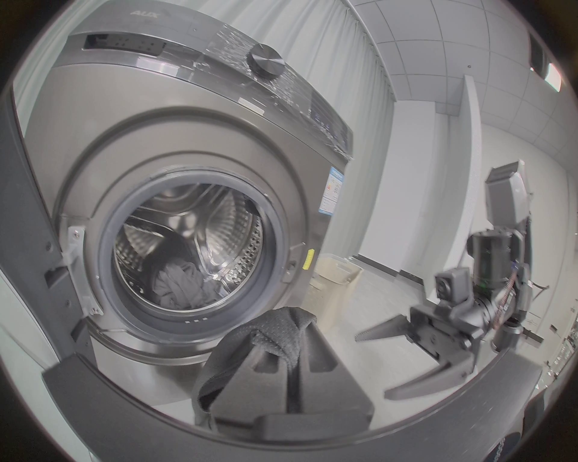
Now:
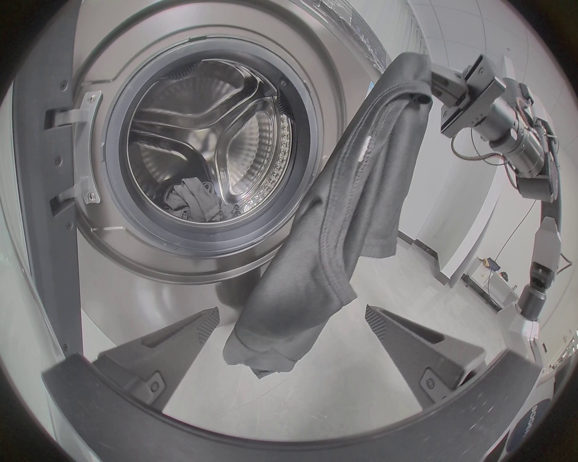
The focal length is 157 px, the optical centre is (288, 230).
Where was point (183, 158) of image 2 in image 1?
[164, 237]
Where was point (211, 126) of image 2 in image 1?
[188, 209]
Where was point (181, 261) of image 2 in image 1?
[174, 349]
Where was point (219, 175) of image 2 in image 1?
[200, 251]
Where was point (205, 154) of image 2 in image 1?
[185, 232]
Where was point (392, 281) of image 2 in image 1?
[378, 321]
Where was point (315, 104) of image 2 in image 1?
[279, 209]
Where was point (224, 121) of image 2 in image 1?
[200, 204]
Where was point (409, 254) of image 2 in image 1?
[395, 286]
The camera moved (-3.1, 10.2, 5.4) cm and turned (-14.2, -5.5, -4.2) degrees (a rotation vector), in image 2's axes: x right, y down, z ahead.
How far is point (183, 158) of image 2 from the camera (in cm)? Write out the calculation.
In image 1: (164, 237)
Lens distortion: too large to triangulate
Depth ≈ 37.1 cm
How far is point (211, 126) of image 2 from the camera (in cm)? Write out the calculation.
In image 1: (188, 209)
Lens distortion: too large to triangulate
Depth ≈ 35.9 cm
